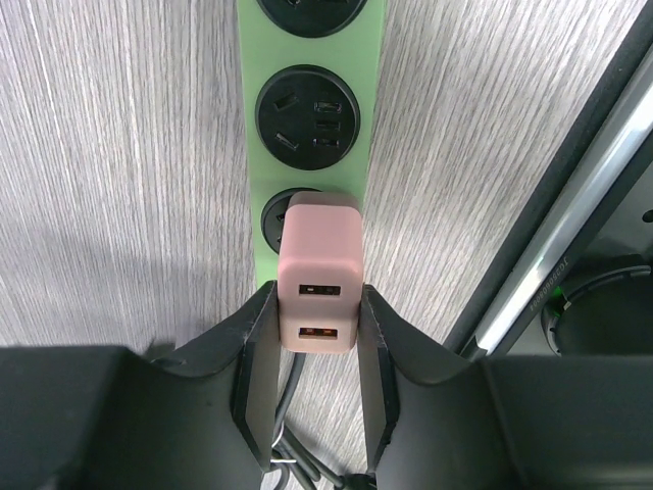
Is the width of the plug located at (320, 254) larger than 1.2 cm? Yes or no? Yes.
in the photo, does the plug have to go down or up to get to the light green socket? Up.
